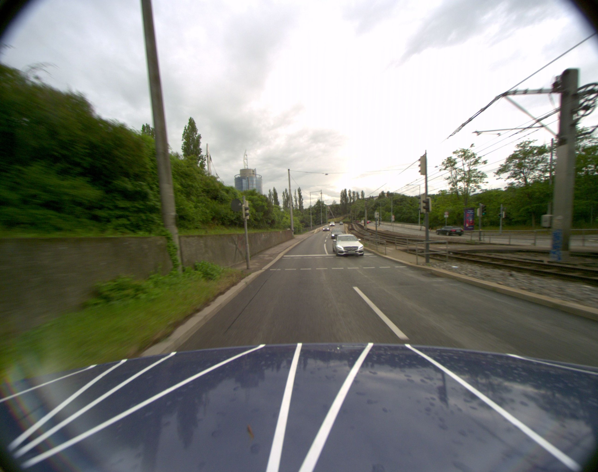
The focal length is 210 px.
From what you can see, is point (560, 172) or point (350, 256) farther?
point (350, 256)

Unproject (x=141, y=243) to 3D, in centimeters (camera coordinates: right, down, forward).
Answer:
(-394, 13, 523)

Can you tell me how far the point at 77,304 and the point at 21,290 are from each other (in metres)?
0.79

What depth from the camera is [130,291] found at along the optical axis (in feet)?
13.7

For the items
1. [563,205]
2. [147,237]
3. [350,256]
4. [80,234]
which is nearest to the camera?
[80,234]

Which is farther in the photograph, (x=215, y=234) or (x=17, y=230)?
(x=215, y=234)

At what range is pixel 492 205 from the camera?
4041 centimetres

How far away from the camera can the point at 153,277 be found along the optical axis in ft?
17.8

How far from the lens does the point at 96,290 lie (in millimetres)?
3862

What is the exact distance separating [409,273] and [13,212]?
37.3 ft

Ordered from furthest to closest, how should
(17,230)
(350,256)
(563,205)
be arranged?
(350,256), (563,205), (17,230)

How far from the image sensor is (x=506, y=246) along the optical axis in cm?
1443

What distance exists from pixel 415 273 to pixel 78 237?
10.8m

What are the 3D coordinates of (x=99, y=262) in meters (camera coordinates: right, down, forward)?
(-3.86, 0.47, 4.05)

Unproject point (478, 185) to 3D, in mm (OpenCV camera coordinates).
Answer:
(31745, -9319, 37330)

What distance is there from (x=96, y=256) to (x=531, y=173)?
45.3 meters

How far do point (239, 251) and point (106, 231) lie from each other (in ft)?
21.3

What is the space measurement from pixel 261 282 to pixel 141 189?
15.8 feet

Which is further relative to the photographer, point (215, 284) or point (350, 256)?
point (350, 256)

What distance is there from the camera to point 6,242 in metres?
3.15

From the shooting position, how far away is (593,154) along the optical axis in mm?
29858

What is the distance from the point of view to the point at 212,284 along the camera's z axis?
21.3 ft

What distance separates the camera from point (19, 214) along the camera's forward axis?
4.22m
